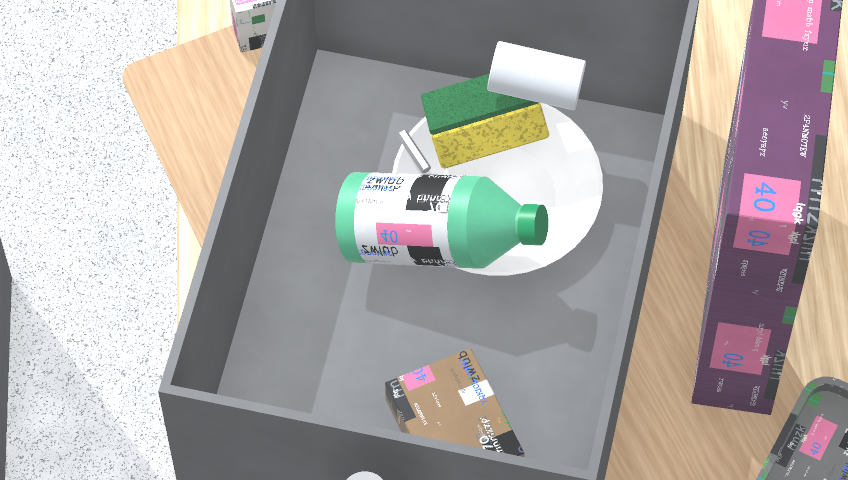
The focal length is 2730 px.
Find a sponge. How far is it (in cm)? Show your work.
Pixel: (479, 121)
Edge pixels: (430, 131), (534, 101)
Span in pixels = sqrt((534 - 430)**2 + (131 - 101)**2) = 108 px
Real span ~ 8.1 cm
Depth = focal length * real span / span in pixels = 2730 * 8.1 / 108 = 204.8 cm
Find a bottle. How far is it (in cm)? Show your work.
Pixel: (432, 220)
Edge pixels: (336, 216), (547, 225)
Span in pixels = sqrt((547 - 336)**2 + (225 - 216)**2) = 211 px
Real span ~ 15.6 cm
Depth = focal length * real span / span in pixels = 2730 * 15.6 / 211 = 201.8 cm
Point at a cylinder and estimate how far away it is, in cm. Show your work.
Pixel: (536, 75)
Edge pixels: (491, 65), (580, 85)
Span in pixels = sqrt((580 - 491)**2 + (85 - 65)**2) = 91 px
Real span ~ 6.7 cm
Depth = focal length * real span / span in pixels = 2730 * 6.7 / 91 = 201.0 cm
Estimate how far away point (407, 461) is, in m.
1.84
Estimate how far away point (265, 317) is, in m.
2.05
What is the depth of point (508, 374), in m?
2.03
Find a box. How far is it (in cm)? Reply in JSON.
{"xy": [767, 202], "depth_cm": 177.3}
